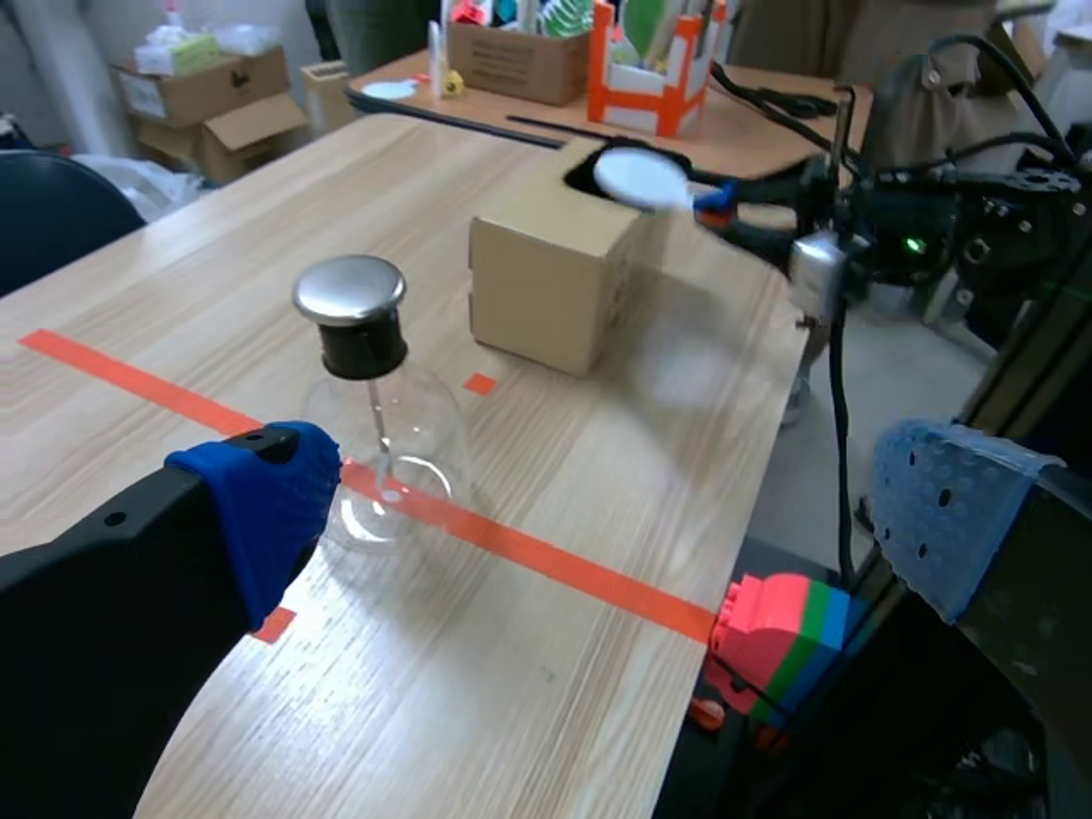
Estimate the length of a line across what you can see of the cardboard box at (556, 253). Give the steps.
Actual span ≈ 12.8 cm
Edge pixels: (490, 207), (628, 304)
Span in pixels = √((628 − 490)² + (304 − 207)²) = 169 px
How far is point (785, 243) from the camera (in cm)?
43.6
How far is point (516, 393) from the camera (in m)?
0.48
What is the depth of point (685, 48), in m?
0.77
